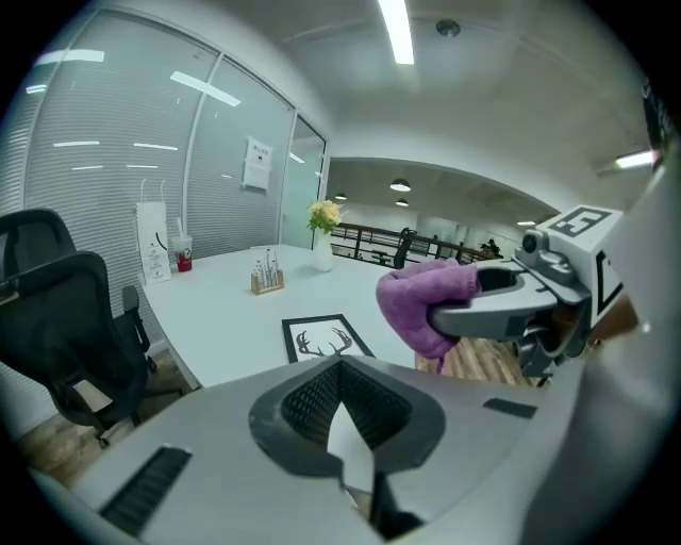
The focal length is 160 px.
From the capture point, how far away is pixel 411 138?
2133mm

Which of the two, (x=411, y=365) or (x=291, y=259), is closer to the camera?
(x=411, y=365)

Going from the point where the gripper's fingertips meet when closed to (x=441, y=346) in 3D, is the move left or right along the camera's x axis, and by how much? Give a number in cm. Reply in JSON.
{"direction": "right", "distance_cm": 7.5}

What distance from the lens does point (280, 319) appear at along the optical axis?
0.367m

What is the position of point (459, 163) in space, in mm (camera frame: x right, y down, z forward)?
(1935, -1800, 1970)

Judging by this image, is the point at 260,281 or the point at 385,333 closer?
the point at 385,333

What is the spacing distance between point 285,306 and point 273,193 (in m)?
1.776

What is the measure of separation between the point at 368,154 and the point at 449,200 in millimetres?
2870

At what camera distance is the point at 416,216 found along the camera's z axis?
4.276 m

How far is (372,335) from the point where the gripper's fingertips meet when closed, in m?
0.274

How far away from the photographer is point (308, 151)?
6.992ft

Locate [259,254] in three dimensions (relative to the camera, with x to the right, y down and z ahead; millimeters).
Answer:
(-255, -57, 469)

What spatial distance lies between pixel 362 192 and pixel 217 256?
463.3cm

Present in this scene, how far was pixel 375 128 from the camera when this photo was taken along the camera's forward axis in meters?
2.280

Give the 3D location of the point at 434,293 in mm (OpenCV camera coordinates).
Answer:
(67, 14, 105)

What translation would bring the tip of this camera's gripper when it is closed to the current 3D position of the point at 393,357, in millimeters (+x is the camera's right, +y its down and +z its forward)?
(99, 118, 187)

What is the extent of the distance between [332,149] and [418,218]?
3.031 meters

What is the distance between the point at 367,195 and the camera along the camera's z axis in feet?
14.867

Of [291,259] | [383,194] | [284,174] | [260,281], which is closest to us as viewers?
[260,281]

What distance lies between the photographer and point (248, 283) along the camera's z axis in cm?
52.8

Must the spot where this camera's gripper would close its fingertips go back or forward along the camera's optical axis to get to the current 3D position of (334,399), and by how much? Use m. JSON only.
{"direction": "back", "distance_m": 0.025}

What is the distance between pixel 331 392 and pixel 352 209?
17.089 feet

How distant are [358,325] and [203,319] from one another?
1.240ft

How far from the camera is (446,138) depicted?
1928mm

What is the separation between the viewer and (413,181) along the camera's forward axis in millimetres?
3964

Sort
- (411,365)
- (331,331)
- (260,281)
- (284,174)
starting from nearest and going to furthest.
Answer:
(411,365) < (331,331) < (260,281) < (284,174)

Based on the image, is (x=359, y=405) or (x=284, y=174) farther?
(x=284, y=174)
